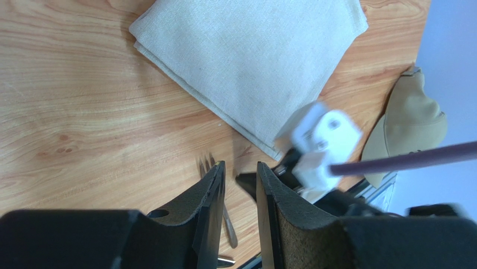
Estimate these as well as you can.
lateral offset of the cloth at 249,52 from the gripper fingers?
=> Centering the tool tip on the cloth at 249,52 calls for a sideways translation of 7 mm to the right.
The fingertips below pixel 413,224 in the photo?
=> No.
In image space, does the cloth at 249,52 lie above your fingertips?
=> Yes.
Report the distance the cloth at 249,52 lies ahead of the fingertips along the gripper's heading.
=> Counting only the direction the gripper points, the cloth at 249,52 is ahead of the jaw tips by 164 mm.
